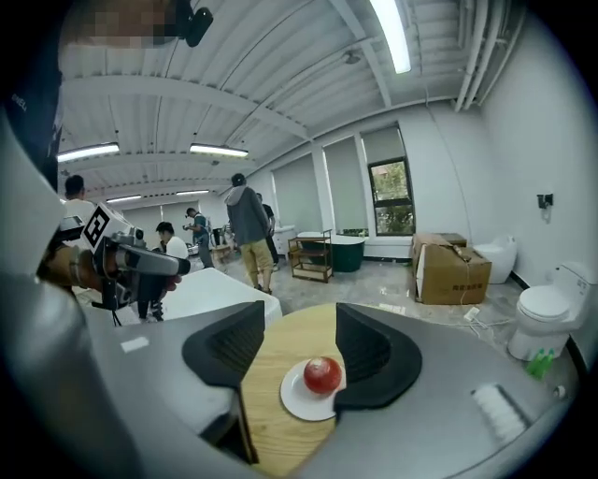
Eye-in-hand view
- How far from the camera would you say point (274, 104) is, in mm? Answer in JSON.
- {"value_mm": 1717}
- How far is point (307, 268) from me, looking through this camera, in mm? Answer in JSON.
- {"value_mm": 2447}
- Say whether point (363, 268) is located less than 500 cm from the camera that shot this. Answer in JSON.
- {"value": true}
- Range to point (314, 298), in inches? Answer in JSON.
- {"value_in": 67.4}
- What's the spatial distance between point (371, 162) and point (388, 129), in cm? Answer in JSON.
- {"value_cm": 72.5}
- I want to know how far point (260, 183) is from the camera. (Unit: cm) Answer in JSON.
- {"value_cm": 423.5}
